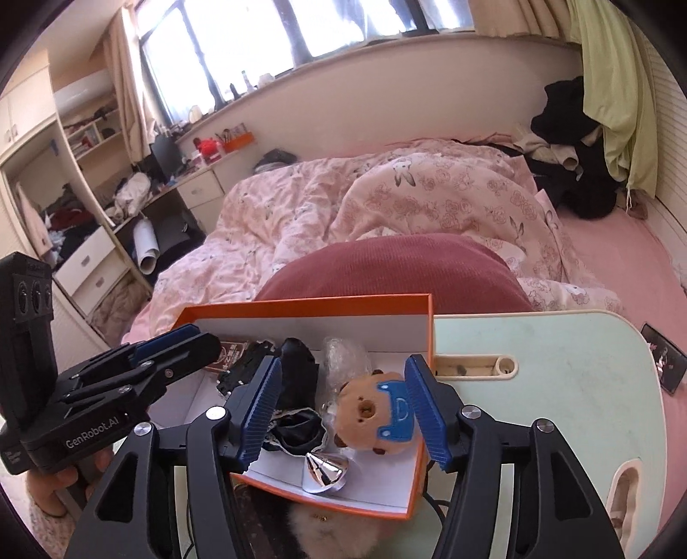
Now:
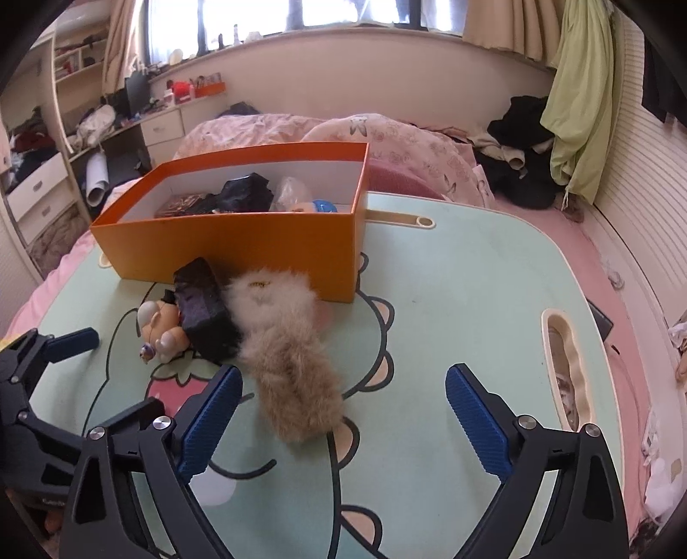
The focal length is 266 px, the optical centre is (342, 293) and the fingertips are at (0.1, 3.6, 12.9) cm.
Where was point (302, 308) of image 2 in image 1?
[365, 554]
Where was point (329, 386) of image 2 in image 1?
out of view
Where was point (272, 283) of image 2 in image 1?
[334, 519]
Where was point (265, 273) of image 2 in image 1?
[327, 510]
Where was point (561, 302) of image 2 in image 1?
[641, 446]
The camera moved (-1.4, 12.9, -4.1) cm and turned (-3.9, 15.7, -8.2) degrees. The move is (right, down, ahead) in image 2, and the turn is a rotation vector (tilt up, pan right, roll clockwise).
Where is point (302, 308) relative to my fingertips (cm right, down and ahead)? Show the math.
In image 1: (365, 554)
Lens distortion: too large to triangulate
Depth ≈ 14.8 cm
Right of the camera = (x − centre x) × depth ÷ focal length = (302 − 342) × 14.8 ÷ 266 = -2.2 cm
Down from the camera = (y − centre y) × depth ÷ focal length = (308 − 293) × 14.8 ÷ 266 = 0.8 cm
From the fingertips = (right, down, depth) − fingertips = (-2.2, 0.8, 14.8) − (0.1, 3.6, 12.9) = (-2.3, -2.8, 1.9) cm
Between the fingers? no
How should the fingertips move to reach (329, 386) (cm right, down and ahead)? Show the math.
In image 1: out of view, so can't triangulate
Depth ≈ 11.3 cm
Right of the camera ≈ -0.6 cm
Down from the camera ≈ 4.1 cm
From the fingertips = (right, down, depth) − fingertips = (-0.6, 4.1, 11.3) − (0.1, 3.6, 12.9) = (-0.7, 0.5, -1.6) cm
Between the fingers? yes
